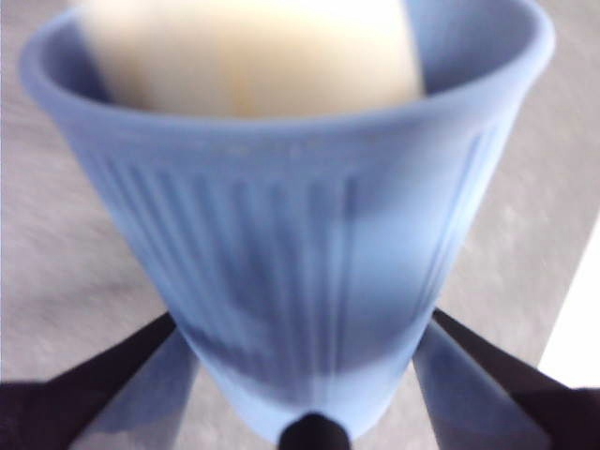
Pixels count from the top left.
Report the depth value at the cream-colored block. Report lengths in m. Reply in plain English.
In camera coordinates, the cream-colored block has a depth of 0.116 meters.
